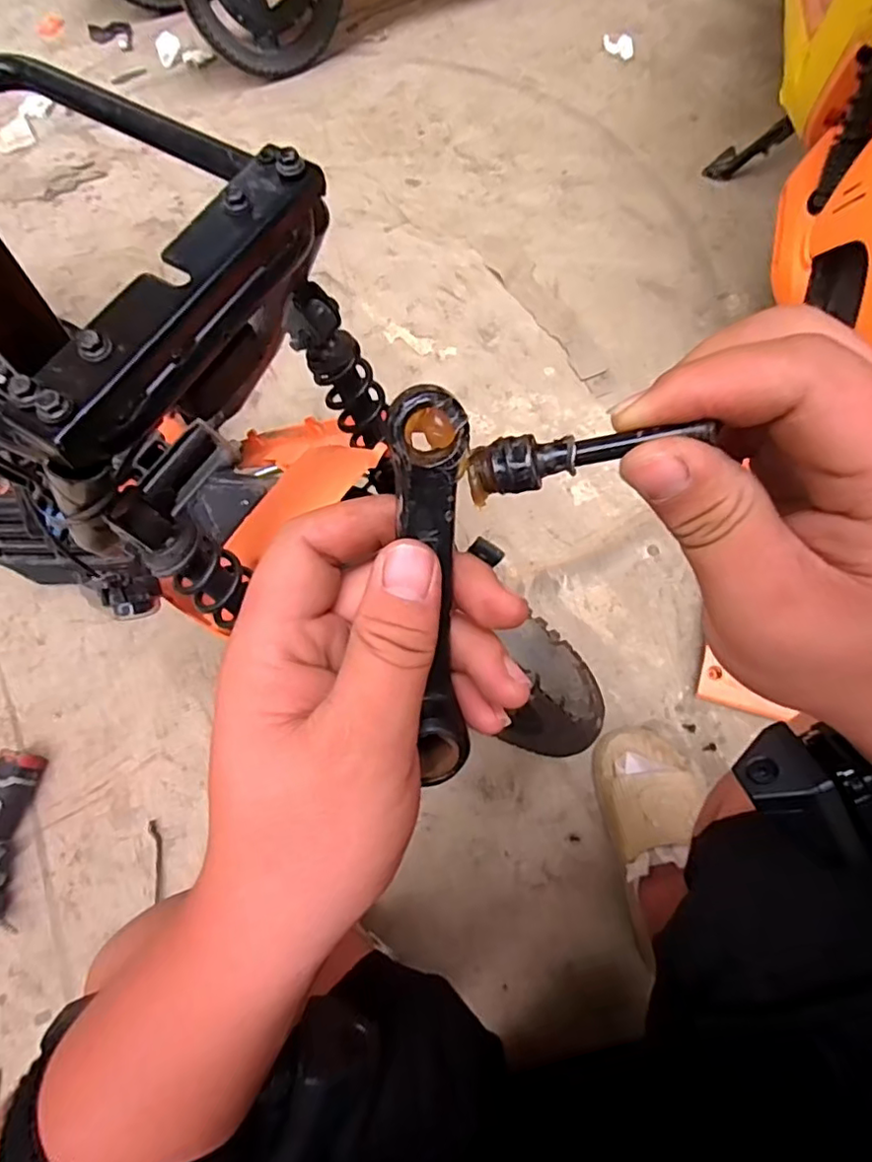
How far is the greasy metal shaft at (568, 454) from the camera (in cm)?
16.2
